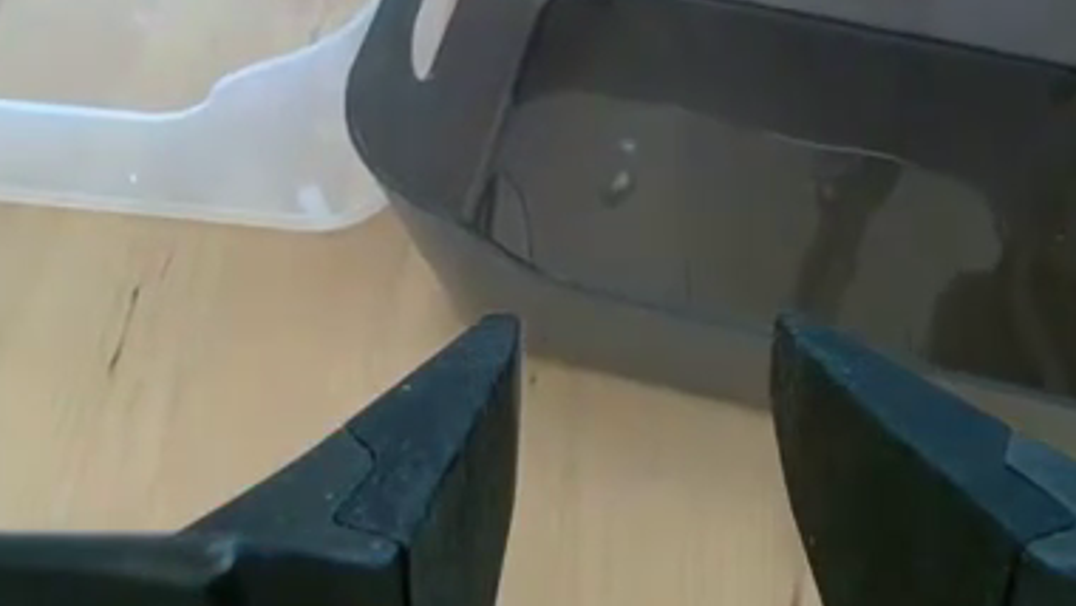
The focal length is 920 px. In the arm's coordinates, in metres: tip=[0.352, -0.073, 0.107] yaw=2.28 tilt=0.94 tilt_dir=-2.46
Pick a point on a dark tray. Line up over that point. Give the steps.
Dark tray: at (904, 12)
Going straight down, the gripper lands at: (584, 559)
Offset right in the picture ≈ 0.095 m
Offset up in the picture ≈ 0.146 m
Picture right, in the arm's axes = (cos(yaw), sin(yaw)) = (cos(2.28), sin(2.28)) = (-0.651, 0.759)
Picture up, in the arm's axes = (-sin(yaw), cos(yaw)) = (-0.759, -0.651)
Move = offset right · picture right + offset up · picture up = 0.095 · (-0.651, 0.759) + 0.146 · (-0.759, -0.651) = (-0.173, -0.023) m
Target = tip + move = (0.352, -0.073) + (-0.173, -0.023) = (0.179, -0.096) m
Length of the move = √((-0.173)² + (-0.023)²) = 0.175 m
Lined up already (within 0.02 m)? 0.175 ≥ 0.02, so no
